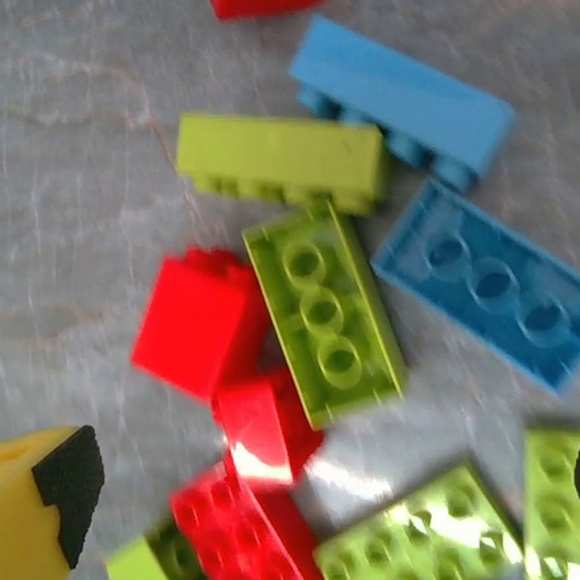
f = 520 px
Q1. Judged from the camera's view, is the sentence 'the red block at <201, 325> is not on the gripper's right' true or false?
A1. True.

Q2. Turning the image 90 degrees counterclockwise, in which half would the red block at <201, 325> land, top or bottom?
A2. Bottom.

